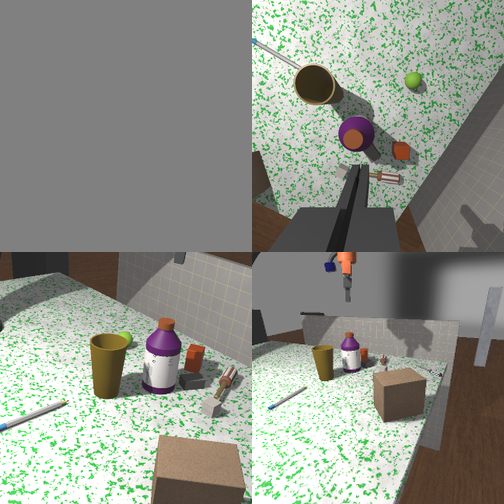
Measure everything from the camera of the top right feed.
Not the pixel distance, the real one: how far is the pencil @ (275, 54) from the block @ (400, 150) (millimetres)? 367 mm
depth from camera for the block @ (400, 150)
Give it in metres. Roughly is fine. 0.29 m
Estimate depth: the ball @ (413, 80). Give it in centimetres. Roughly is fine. 29 cm
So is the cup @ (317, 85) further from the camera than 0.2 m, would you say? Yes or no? Yes
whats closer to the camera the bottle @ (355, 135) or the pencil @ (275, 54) The bottle
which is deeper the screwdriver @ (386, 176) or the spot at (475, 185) The spot at (475, 185)
